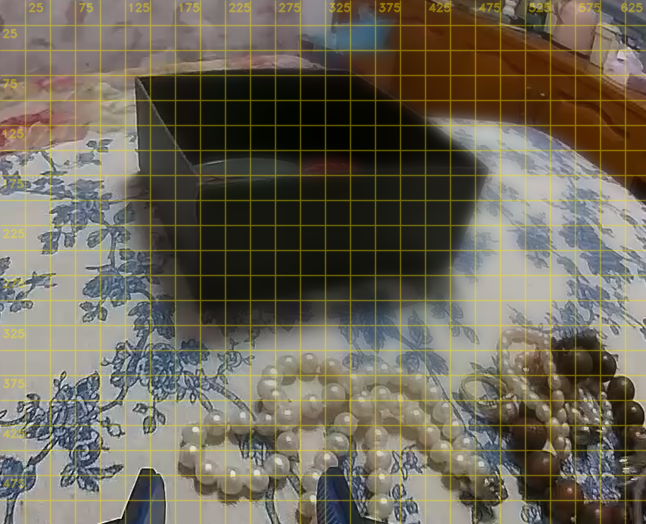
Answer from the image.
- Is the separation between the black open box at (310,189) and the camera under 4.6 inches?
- no
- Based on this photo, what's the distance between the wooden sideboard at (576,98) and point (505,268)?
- 52 inches
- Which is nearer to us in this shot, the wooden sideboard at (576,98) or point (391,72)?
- the wooden sideboard at (576,98)
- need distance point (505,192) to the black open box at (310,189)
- 8 inches
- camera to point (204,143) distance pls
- 11 inches
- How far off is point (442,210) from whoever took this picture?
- 9 inches
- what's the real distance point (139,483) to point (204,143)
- 8 inches
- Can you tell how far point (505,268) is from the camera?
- 10 inches
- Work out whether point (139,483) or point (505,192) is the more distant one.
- point (505,192)
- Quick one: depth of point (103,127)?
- 38 inches
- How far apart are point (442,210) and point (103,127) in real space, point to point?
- 37 inches
